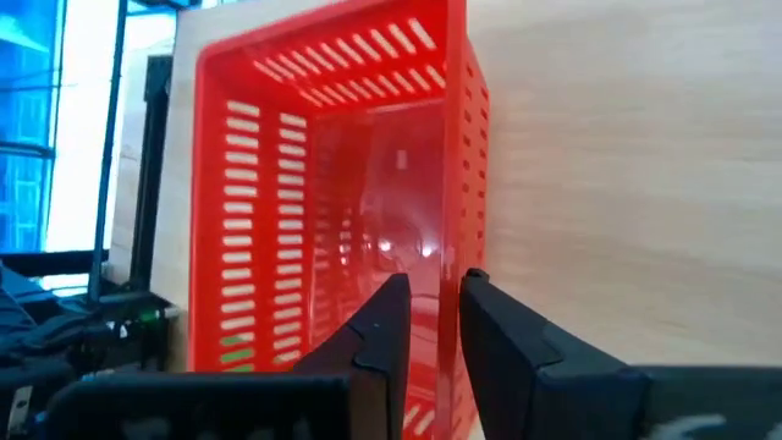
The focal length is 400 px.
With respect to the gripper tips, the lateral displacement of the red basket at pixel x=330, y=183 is 44 mm left.
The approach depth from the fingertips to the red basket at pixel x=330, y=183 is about 95 mm.
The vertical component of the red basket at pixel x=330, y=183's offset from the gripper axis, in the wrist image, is 4 mm up.
